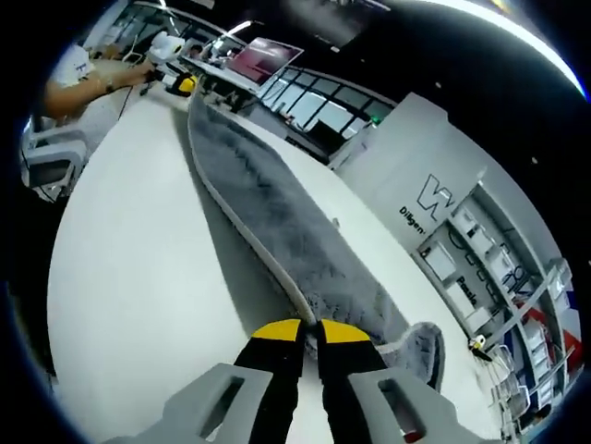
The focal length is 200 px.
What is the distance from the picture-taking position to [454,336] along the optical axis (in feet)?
1.638

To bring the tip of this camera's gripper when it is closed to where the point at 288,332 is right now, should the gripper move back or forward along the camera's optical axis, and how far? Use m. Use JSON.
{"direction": "back", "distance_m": 0.039}

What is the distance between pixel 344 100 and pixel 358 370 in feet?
16.181

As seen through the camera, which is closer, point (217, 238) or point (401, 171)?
point (217, 238)

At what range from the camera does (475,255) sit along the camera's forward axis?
1.841 m

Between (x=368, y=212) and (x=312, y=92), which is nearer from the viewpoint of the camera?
(x=368, y=212)

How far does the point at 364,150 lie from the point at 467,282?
2417 millimetres

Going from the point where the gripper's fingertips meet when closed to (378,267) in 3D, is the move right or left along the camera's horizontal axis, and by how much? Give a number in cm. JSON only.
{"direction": "right", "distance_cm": 14.6}

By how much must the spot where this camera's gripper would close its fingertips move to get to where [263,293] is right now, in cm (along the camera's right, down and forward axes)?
(-4.7, -0.4, 2.4)

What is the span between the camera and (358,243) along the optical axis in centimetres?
43.9

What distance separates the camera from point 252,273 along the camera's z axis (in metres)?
0.161

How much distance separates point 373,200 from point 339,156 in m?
0.804

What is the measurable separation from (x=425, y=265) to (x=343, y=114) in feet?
11.912

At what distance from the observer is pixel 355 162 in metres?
2.794

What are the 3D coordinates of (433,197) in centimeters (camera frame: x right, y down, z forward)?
(173.2, -44.9, 227.1)

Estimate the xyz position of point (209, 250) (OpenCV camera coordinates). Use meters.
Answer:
(-0.079, 0.016, 0.144)

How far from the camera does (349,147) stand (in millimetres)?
2588

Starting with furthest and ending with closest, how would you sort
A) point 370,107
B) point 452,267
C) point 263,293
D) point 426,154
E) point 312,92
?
point 312,92 → point 370,107 → point 426,154 → point 452,267 → point 263,293

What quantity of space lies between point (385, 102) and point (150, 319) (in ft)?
14.424

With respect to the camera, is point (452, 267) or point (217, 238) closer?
point (217, 238)

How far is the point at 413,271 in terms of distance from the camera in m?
0.702

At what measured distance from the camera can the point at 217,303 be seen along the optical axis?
116 mm

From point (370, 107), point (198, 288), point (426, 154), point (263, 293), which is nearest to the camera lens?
point (198, 288)

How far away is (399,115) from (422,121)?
1.248 feet

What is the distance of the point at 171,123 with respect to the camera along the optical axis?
9.90 inches

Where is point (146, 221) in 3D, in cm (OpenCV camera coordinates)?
(-12.4, -0.7, 11.3)

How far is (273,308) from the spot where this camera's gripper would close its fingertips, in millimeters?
43
